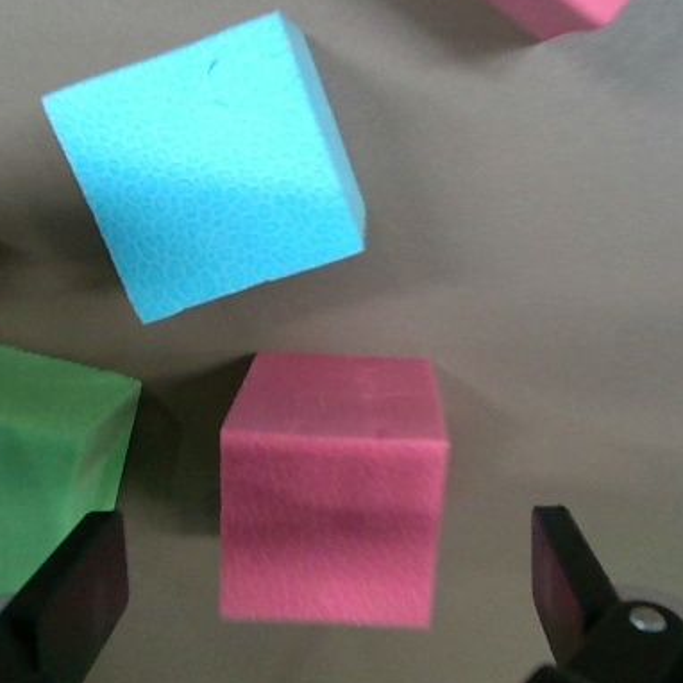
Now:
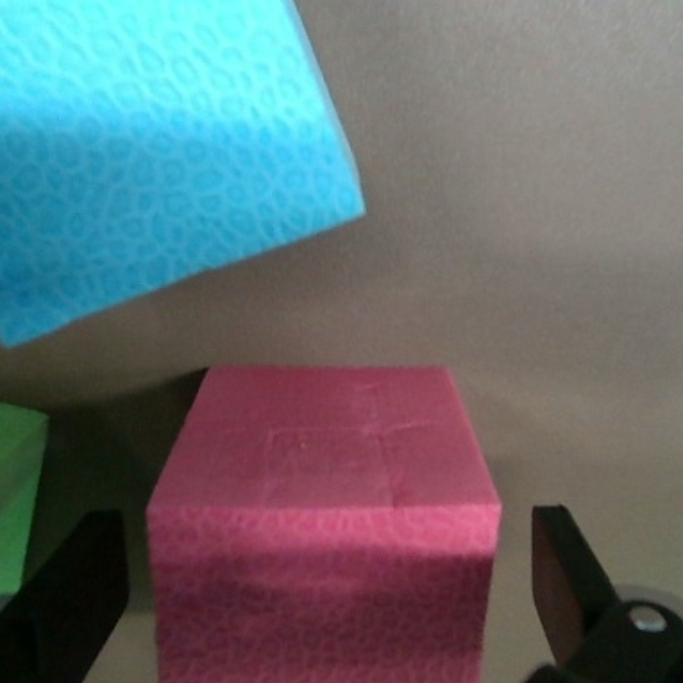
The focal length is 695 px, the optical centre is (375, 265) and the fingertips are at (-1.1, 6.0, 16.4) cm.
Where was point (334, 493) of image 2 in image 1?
[341, 431]
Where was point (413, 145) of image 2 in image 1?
[409, 199]
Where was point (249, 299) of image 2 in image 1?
[288, 306]
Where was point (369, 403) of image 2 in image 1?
[369, 379]
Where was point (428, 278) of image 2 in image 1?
[416, 294]
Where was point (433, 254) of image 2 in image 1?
[421, 277]
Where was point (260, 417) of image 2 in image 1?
[293, 383]
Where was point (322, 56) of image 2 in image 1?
[347, 136]
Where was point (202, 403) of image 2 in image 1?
[254, 373]
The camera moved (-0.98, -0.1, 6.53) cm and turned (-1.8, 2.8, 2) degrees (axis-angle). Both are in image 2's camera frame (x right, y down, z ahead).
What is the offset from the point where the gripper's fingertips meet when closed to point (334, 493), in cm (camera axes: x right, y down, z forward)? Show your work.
Match in image 1: (341, 431)
Lens distortion: small
With the camera's turn undone = (341, 431) rotated by (1.8, -2.8, -2) degrees = (313, 410)
Disparity in y = 410 - 493 = -83 px
Pixels from centre = 410 - 265 = 145 px
Depth = (focal length * move down - pixels from centre * move ahead) / disparity = (695 * (-0.1) - 145 * 6.53) / (-83) = (-69.5 - 946.85) / (-83) = -1016.35 / (-83) = 12.2 cm
Right of the camera = (x - centre x) * depth / focal length = (334 - 375) * 12.2 / 695 = -0.7 cm
Down from the camera = (y - centre y) * depth / focal length = (493 - 265) * 12.2 / 695 = 4.0 cm
From the fingertips = (right, down, depth) - fingertips = (-0.7, 4.0, 12.2) - (-1.1, 6.0, 16.4) = (0.4, -2.0, -4.2) cm
Would the fingertips close on that exact spot? no
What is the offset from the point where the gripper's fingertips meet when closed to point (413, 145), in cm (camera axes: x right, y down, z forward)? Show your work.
Match in image 1: (409, 199)
Lens distortion: small
With the camera's turn undone = (409, 199) rotated by (1.8, -2.8, -2) degrees = (372, 176)
Disparity in x = 372 - 413 = -41 px
Pixels from centre = 372 - 375 = -3 px
Depth = (focal length * move right - pixels from centre * move ahead) / disparity = (695 * (-0.98) - (-3) * 6.53) / (-41) = (-681.1 - (-19.59)) / (-41) = -661.51 / (-41) = 16.1 cm
Right of the camera = (x - centre x) * depth / focal length = (413 - 375) * 16.1 / 695 = 0.9 cm
Down from the camera = (y - centre y) * depth / focal length = (145 - 265) * 16.1 / 695 = -2.8 cm
From the fingertips = (right, down, depth) - fingertips = (0.9, -2.8, 16.1) - (-1.1, 6.0, 16.4) = (2.0, -8.8, -0.3) cm
Would the fingertips close on that exact spot? no
